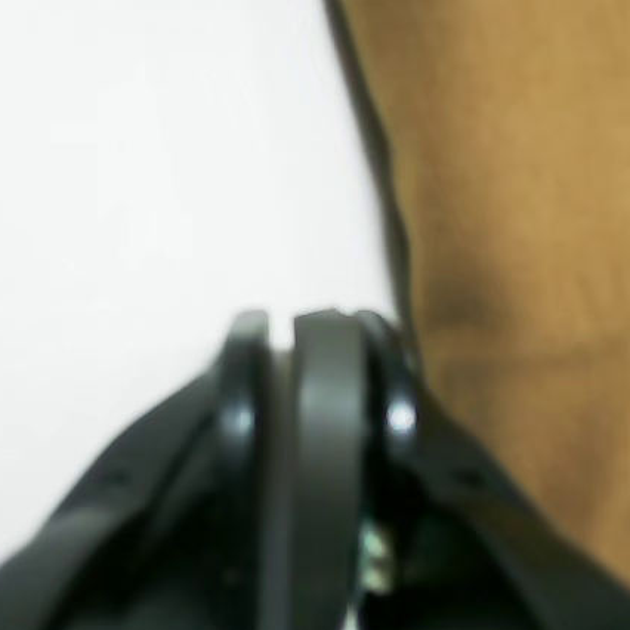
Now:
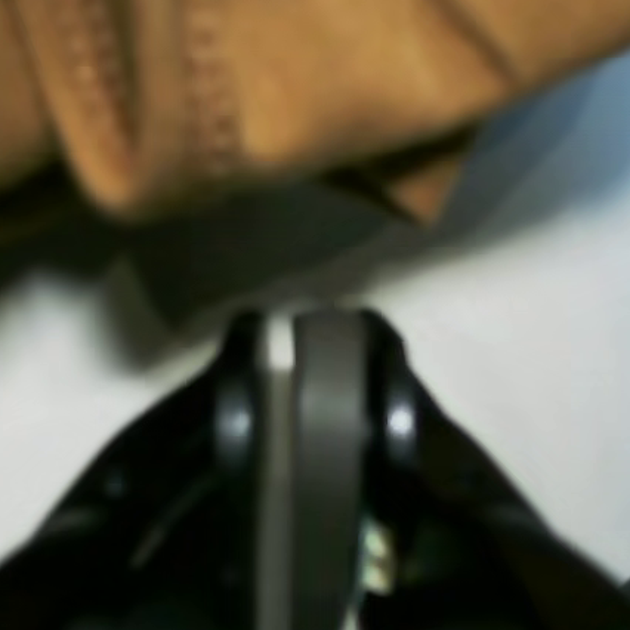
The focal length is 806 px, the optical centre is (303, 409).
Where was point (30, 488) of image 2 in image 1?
out of view
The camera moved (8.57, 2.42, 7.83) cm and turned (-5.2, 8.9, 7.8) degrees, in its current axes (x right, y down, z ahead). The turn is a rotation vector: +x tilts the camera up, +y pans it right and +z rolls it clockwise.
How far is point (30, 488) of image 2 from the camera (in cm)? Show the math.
Match in image 1: out of view, so can't triangulate
Depth ≈ 10.8 cm
